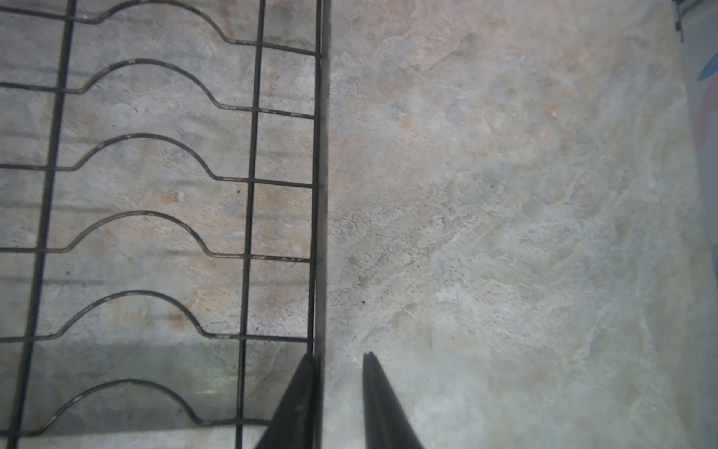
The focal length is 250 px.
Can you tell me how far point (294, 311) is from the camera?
0.15 m

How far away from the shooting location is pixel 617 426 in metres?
0.17

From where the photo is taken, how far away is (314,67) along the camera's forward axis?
6.48 inches

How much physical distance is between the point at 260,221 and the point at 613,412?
0.858 feet

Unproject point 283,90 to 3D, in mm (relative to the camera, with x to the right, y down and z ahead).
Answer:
(-36, -80, 160)

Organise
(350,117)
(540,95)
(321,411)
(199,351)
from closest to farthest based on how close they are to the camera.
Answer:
(321,411) → (199,351) → (350,117) → (540,95)

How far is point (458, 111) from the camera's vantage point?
0.18 m

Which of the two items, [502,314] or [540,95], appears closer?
[502,314]

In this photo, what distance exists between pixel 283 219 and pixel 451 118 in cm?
13.3

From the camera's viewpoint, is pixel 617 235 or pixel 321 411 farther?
pixel 617 235

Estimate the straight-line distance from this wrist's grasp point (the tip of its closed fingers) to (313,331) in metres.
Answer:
0.06

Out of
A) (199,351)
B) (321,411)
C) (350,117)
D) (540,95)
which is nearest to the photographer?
(321,411)

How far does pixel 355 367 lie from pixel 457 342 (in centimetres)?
6.7

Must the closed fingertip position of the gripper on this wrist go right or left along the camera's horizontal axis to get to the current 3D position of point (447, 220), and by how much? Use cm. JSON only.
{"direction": "right", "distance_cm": 7.3}

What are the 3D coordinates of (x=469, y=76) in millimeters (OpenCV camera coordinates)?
(94, -101, 181)

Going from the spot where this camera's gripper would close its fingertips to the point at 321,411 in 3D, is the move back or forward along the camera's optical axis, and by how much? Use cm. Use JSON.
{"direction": "back", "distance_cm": 2.8}

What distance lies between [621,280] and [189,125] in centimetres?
30.8

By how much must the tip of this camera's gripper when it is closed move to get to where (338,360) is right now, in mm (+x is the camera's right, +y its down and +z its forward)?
(0, 24, 53)

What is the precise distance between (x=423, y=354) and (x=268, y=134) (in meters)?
0.16

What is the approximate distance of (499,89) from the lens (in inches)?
7.24

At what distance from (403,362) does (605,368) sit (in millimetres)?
146

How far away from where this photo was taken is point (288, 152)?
15.6 centimetres

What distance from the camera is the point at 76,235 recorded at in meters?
0.14

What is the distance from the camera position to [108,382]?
130mm

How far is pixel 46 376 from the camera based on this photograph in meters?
0.13

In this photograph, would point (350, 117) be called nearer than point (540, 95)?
Yes

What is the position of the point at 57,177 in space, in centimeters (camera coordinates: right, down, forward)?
(-15.3, -2.5, 13.6)
